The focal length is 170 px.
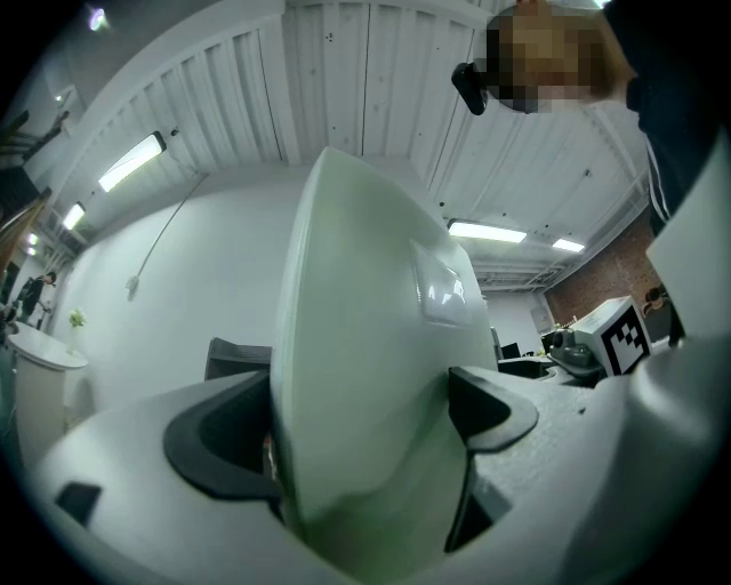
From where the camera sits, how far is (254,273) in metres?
0.695

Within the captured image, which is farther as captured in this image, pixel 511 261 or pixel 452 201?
pixel 511 261

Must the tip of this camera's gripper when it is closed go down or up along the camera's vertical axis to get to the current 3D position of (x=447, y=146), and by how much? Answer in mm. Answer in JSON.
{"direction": "up", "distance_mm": 1413}

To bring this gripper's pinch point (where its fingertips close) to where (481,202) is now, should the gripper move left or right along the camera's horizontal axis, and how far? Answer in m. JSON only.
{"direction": "right", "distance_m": 1.494}

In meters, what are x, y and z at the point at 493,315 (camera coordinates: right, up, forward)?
(3.610, -0.710, 4.176)

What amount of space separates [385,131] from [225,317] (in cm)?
172.1

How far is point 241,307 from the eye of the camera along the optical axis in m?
0.613

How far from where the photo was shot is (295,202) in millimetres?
927

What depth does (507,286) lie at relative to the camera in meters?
4.124

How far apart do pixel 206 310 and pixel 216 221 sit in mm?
628

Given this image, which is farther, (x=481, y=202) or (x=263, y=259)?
(x=481, y=202)

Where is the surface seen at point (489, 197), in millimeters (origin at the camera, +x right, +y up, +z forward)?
(1579, 1197, 1763)

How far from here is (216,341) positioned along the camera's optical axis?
39.1cm

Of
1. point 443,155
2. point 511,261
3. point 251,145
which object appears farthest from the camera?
point 511,261

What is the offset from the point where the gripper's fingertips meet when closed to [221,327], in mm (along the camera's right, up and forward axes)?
(-593, -95, 461)

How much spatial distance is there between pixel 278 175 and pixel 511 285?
5808 millimetres

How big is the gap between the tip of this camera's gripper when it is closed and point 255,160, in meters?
1.909

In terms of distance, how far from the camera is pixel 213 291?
641 millimetres

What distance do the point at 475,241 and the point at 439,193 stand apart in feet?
4.512

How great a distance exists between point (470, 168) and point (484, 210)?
77.2 centimetres

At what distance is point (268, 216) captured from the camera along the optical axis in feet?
2.840

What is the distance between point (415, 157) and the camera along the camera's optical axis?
1.363 metres

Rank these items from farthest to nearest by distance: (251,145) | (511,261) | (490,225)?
(511,261) > (490,225) > (251,145)

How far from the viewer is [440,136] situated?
117.1cm

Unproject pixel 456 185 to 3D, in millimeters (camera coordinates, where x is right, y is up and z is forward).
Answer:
(1025, 1190, 1643)

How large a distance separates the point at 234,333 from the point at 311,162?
1.341 m

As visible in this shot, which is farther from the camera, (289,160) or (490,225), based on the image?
(490,225)
